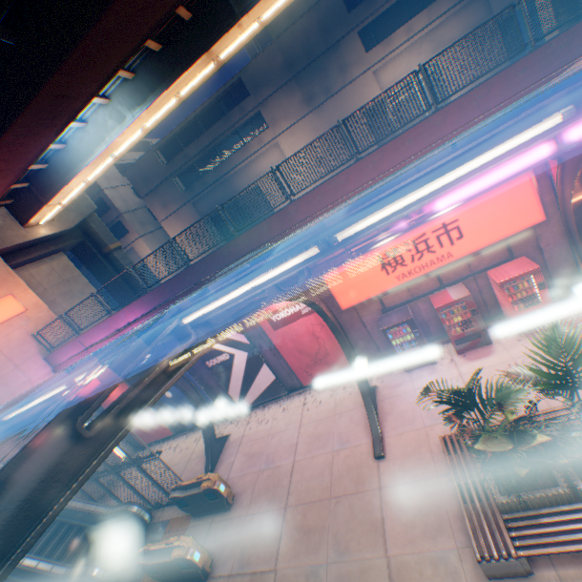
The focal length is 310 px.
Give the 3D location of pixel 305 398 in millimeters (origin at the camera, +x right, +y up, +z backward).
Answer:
(634, -4600, -12989)

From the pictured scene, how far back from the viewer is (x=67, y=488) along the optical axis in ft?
7.79

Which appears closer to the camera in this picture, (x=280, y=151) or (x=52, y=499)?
(x=52, y=499)

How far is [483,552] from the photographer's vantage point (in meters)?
5.37

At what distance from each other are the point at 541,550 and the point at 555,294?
26.1 feet

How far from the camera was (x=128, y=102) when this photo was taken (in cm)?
1420

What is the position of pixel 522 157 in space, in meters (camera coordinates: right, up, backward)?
(6.49, 3.72, -8.58)

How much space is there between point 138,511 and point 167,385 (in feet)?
38.2

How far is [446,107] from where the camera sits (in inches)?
332

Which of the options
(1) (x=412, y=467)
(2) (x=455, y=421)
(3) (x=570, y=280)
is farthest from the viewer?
(3) (x=570, y=280)

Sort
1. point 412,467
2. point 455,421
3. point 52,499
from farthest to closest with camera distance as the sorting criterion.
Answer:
1. point 412,467
2. point 455,421
3. point 52,499

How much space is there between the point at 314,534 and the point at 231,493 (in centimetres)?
378

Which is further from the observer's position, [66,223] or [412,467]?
[66,223]

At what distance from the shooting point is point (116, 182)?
35387 millimetres

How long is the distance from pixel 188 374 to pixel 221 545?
6849 mm

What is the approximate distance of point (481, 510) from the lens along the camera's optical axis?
5942 millimetres

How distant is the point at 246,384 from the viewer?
13.9 m

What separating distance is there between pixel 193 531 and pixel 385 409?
7.69 meters

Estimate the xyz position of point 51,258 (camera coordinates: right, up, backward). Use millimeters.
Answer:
(-16698, 2265, -21330)

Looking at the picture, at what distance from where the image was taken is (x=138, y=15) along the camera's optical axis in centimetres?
893

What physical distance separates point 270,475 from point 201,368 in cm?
571

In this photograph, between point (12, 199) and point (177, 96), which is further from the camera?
point (12, 199)

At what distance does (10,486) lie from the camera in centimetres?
212
